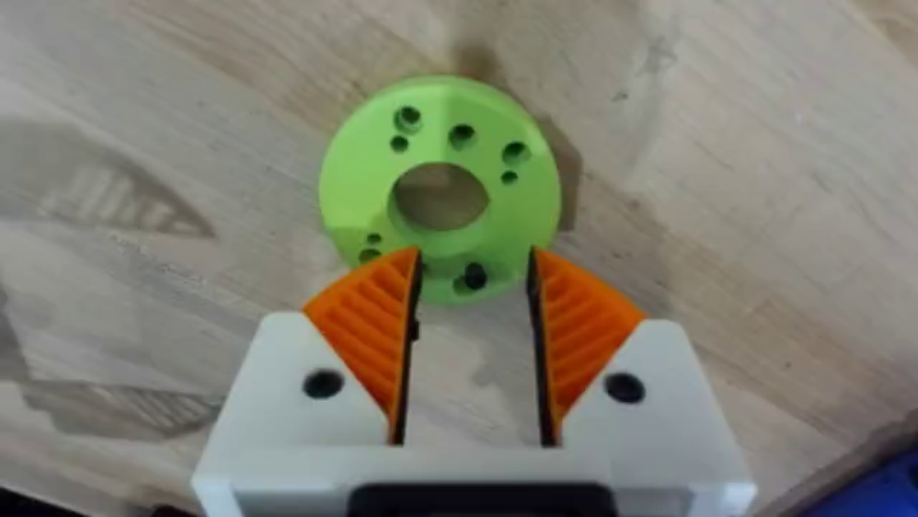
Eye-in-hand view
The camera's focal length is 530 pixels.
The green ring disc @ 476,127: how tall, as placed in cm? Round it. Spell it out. Three centimetres
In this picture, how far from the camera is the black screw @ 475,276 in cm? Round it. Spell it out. Twenty centimetres
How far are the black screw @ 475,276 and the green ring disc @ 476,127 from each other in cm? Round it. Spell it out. Six centimetres
